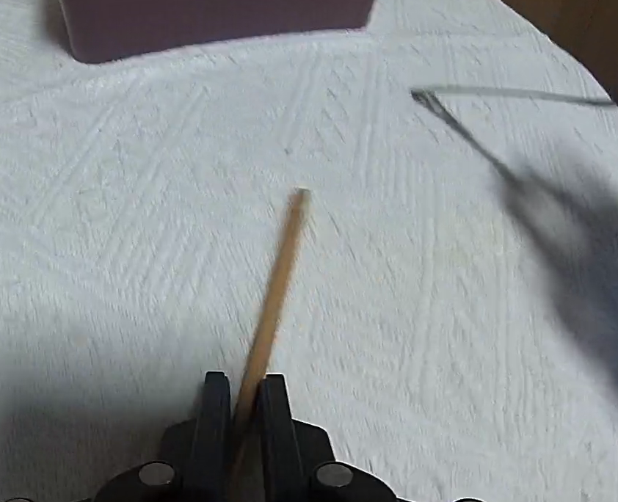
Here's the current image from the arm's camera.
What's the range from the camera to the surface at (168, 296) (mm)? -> 142 mm
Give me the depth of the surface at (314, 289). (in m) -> 0.154 m
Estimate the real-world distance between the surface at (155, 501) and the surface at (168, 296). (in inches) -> 3.2 in
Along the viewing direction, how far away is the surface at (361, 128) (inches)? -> 8.0 in
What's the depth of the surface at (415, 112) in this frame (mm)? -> 220 mm
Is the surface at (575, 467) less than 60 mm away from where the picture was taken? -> No
